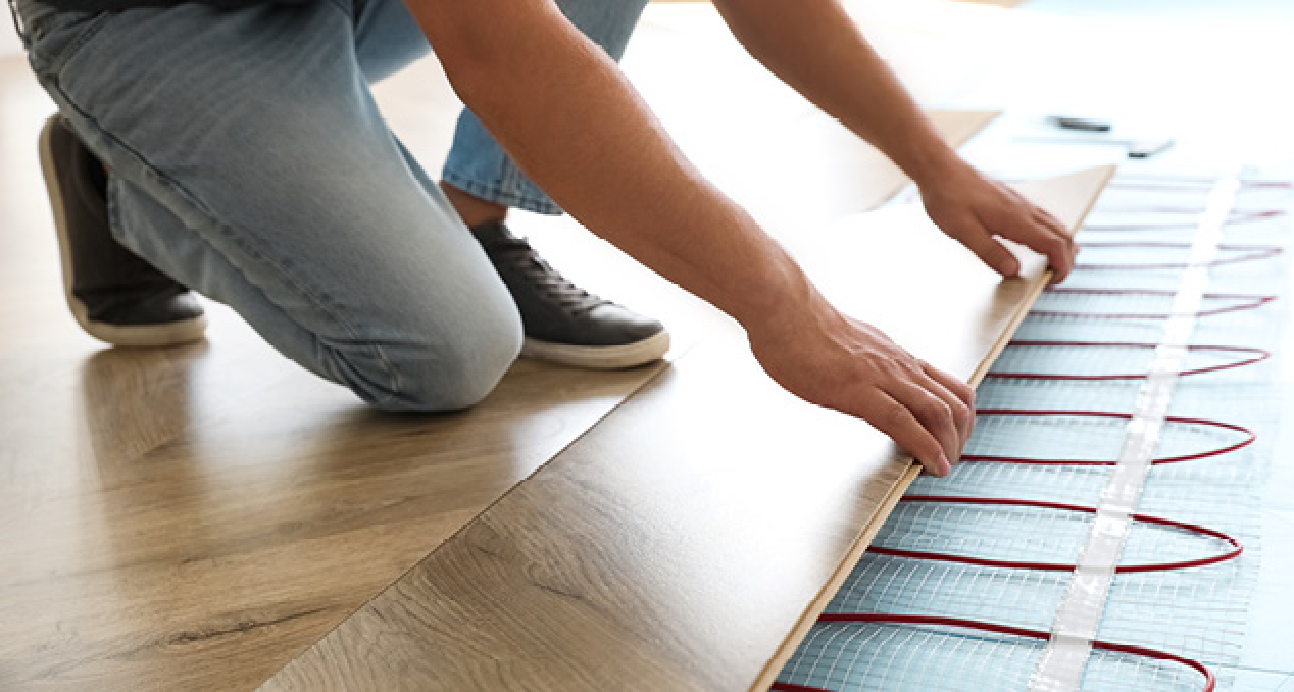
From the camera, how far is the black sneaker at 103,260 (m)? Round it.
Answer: About 2.1 metres
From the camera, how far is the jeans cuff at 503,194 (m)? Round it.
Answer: About 2.0 metres
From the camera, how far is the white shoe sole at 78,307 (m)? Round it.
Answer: About 2.1 metres
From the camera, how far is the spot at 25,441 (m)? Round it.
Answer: About 1.9 metres
